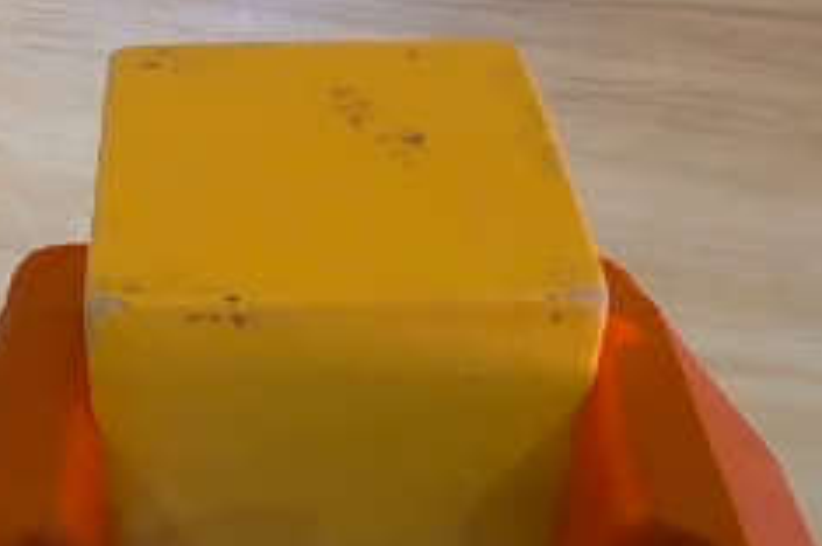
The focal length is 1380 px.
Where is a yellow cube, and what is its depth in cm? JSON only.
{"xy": [344, 295], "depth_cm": 11.8}
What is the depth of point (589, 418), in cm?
12.4
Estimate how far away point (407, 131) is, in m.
0.136
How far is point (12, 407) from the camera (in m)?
0.122
